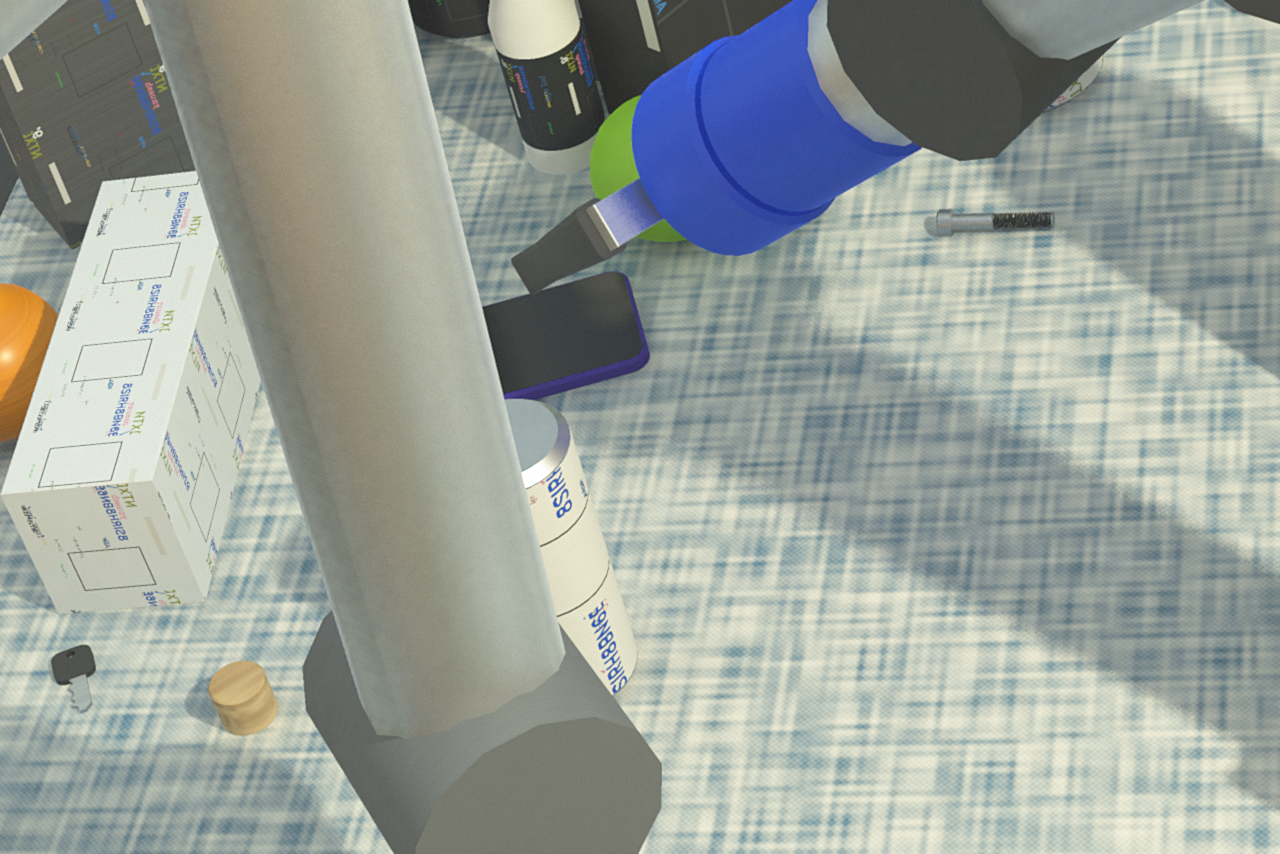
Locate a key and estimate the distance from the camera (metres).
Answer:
(75,673), 1.331 metres

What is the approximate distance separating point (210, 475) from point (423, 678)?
0.449m

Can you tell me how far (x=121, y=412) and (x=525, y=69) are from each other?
276mm

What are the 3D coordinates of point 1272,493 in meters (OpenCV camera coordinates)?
(0.260, 0.027, 1.266)

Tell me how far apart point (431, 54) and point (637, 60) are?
164 millimetres

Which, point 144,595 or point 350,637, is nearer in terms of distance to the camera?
point 350,637

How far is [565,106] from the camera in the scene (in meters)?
1.493

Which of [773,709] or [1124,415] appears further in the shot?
[1124,415]

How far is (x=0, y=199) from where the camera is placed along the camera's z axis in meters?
3.041

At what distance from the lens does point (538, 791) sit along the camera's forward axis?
965 millimetres

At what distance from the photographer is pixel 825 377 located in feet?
4.506

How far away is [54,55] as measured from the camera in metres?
1.495

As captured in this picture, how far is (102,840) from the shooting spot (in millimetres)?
1260

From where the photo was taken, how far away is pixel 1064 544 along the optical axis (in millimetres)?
1269

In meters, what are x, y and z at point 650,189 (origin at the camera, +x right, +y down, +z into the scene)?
(0.004, -0.093, 1.212)

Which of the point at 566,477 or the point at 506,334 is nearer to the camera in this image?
the point at 566,477

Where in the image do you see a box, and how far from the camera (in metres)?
(136, 408), 1.335 metres

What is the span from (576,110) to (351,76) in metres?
0.698

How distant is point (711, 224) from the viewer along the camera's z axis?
1207 mm
